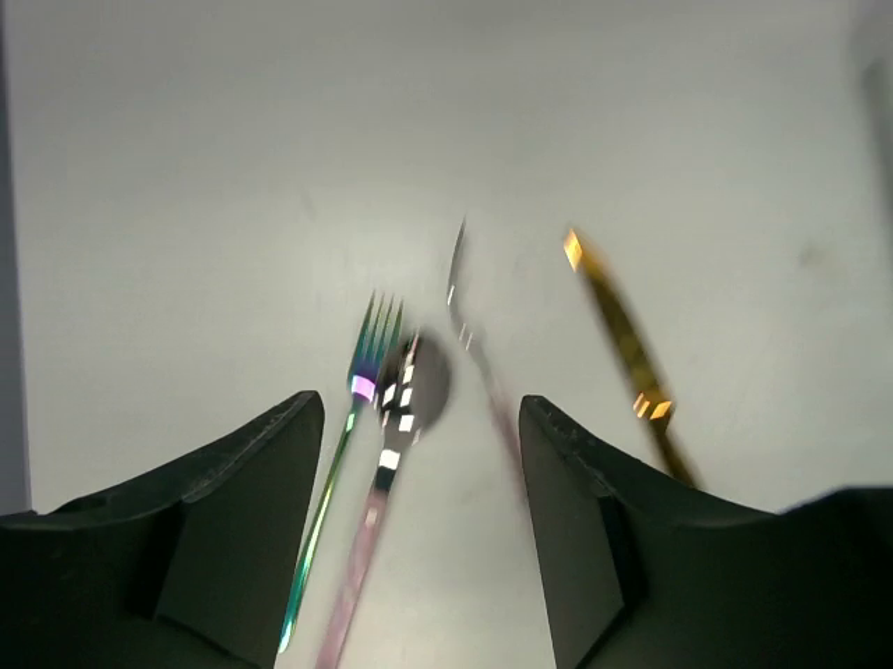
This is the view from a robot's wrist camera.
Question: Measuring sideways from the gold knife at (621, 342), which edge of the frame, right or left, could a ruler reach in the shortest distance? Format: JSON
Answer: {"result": "right"}

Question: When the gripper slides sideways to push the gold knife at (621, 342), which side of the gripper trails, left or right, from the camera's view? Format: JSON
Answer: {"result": "left"}

